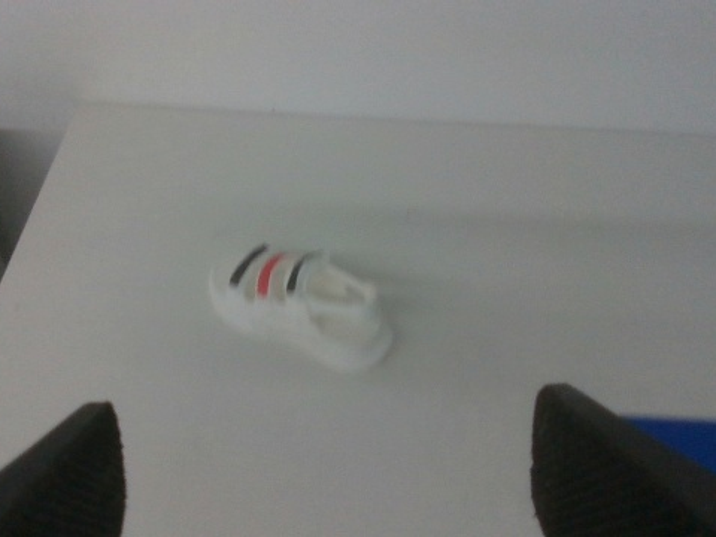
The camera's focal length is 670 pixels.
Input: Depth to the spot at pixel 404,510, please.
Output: ~37.0 centimetres
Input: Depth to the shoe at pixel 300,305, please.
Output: ~40.4 centimetres
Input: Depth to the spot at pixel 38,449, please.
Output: ~9.4 centimetres
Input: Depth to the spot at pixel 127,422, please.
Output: ~39.1 centimetres
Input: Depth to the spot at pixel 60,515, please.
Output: ~8.9 centimetres
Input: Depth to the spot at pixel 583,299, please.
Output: ~48.4 centimetres
